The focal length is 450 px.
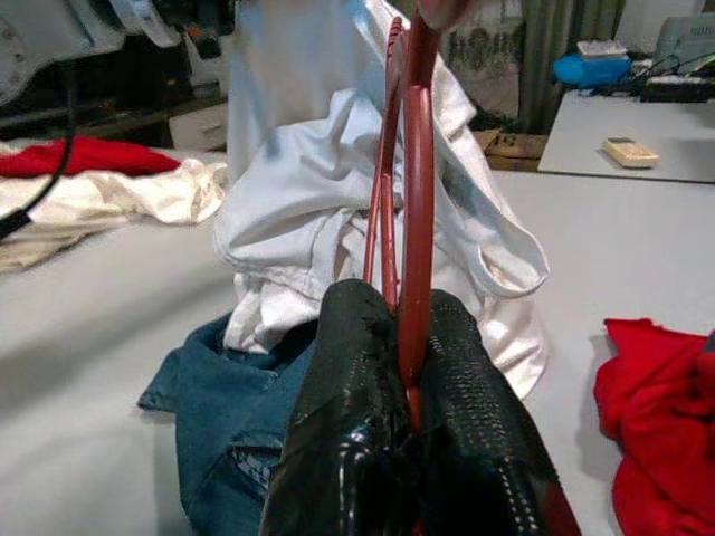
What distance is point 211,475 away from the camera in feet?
0.808

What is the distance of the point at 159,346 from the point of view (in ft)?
1.244

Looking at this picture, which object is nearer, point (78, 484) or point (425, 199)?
point (425, 199)

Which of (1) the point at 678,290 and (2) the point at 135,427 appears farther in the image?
(1) the point at 678,290

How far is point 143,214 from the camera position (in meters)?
0.659

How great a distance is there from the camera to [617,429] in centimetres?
25.9

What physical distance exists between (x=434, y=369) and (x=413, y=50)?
0.047 meters

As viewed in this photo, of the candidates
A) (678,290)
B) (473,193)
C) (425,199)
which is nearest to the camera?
(425,199)

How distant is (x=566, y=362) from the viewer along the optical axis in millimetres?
331

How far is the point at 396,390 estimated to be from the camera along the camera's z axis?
6.2 cm

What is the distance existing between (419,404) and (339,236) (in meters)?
0.256

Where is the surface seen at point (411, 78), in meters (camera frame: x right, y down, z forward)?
(0.009, -0.029, 0.070)

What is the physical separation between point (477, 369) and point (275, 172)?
269 millimetres

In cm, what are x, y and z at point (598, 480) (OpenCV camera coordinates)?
(13.4, 11.9, 24.8)

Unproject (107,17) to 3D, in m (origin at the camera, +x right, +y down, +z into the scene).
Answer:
(-0.146, -0.146, 0.266)

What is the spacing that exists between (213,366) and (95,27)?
0.720 ft

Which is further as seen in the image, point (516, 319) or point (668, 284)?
point (668, 284)

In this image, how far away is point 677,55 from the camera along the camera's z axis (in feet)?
3.755

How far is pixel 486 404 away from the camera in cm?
6.0

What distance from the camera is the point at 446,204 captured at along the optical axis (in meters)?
0.291

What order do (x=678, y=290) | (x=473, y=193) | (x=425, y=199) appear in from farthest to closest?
(x=678, y=290), (x=473, y=193), (x=425, y=199)

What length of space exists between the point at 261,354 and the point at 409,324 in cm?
27.9
